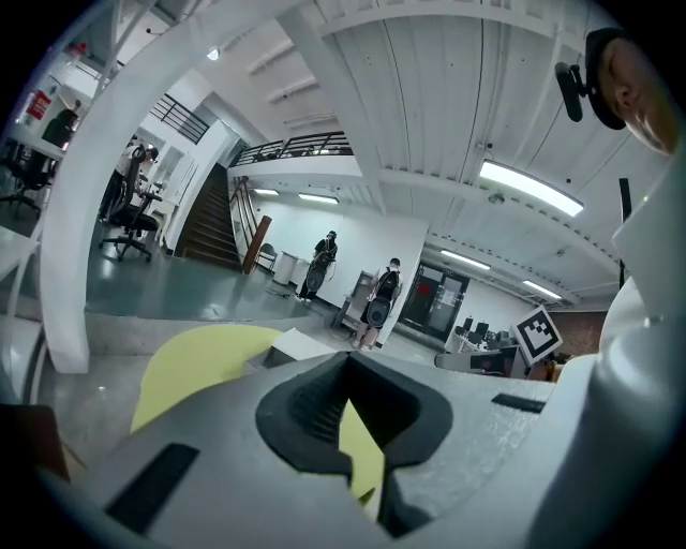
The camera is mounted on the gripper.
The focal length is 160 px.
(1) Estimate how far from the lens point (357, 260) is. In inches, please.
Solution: ~143.1 inches
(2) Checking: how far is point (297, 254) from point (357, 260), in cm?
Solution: ~169.5 centimetres
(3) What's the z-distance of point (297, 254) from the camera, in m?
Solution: ~4.256 metres
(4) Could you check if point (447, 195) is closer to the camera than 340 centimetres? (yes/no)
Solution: yes
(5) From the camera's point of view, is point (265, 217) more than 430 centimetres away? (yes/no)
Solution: no
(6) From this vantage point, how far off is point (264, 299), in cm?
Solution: ~223.1 centimetres
